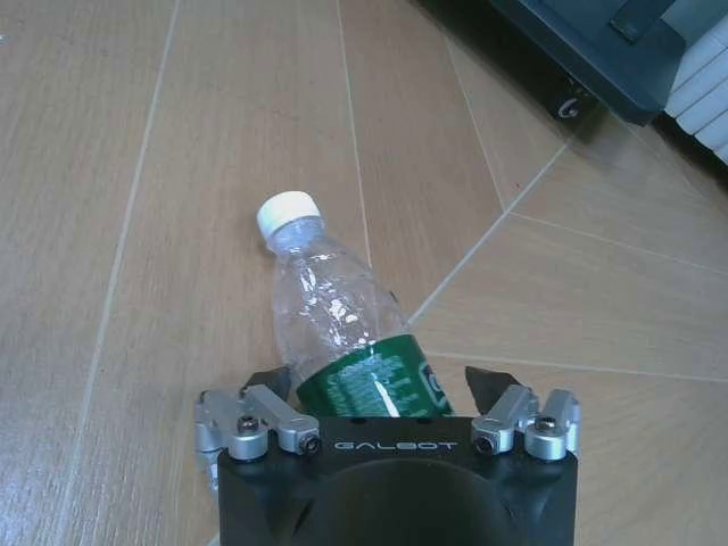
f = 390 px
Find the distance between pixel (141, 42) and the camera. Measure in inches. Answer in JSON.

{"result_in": 10.7}

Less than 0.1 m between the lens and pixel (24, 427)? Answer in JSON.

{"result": false}

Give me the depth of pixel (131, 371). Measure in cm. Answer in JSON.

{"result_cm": 17.8}

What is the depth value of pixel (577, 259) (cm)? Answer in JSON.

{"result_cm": 36.2}

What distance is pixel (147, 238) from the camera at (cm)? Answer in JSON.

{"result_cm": 21.0}

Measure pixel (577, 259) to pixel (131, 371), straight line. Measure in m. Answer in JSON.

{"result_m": 0.358}

